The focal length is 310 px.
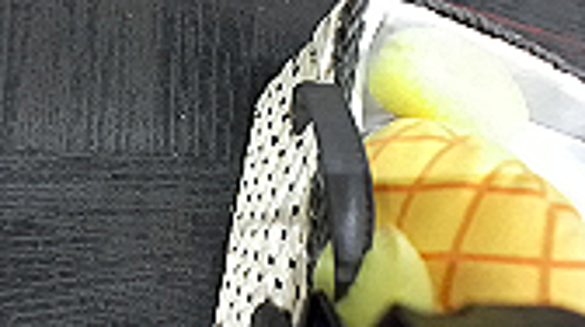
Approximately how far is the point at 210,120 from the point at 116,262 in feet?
0.496

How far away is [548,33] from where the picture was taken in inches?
22.37

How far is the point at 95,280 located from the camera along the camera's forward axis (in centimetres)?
25.2

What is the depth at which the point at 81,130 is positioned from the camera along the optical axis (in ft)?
0.856

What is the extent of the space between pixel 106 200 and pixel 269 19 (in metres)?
0.250

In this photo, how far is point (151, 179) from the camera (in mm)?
278

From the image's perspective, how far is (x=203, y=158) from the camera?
299mm

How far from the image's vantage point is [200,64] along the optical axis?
0.309m

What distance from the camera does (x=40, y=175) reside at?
0.245 m

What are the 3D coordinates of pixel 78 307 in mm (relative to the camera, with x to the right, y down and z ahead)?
(-166, 108, 245)

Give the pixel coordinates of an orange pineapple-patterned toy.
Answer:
(461,217)

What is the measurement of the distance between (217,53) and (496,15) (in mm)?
472

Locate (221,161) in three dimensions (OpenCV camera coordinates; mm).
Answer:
(-66, -10, 305)

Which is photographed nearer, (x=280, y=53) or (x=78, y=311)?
(x=78, y=311)

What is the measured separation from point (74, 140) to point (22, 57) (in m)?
0.077

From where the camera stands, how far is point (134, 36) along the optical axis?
0.287 meters

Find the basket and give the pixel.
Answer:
[269, 217]
